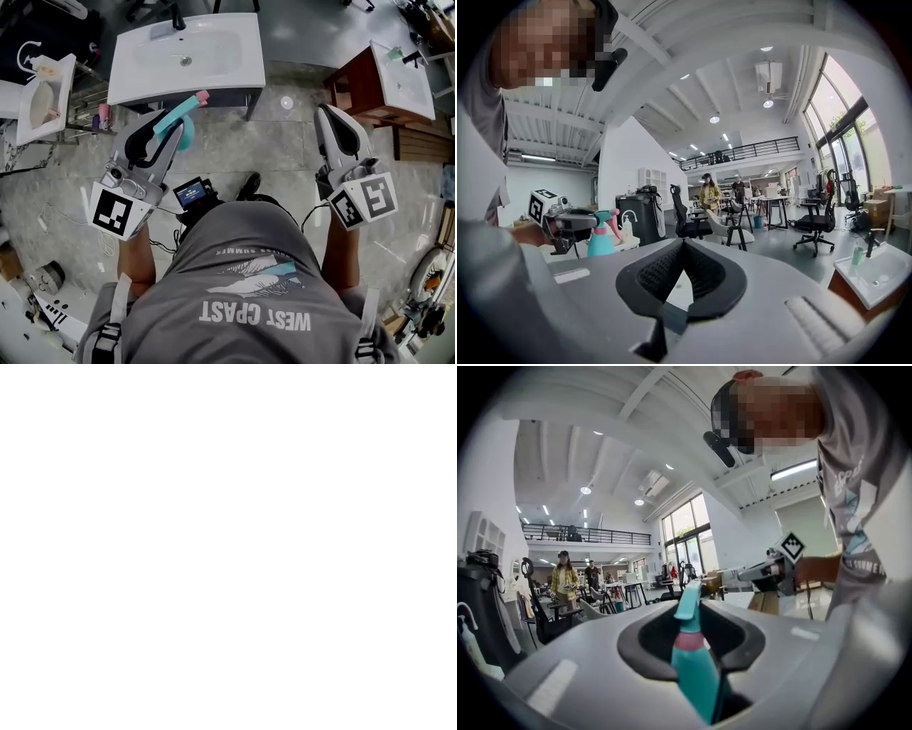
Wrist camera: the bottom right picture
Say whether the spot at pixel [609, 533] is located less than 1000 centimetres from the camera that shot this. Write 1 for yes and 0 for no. 1
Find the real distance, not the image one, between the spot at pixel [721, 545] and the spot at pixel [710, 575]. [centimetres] ~121.6 centimetres
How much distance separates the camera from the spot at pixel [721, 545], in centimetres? ~404.0 centimetres
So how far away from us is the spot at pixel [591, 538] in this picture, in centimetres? ~468.0 centimetres
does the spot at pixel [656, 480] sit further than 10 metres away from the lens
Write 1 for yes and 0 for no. 0
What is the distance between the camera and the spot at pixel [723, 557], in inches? ~155.7 inches
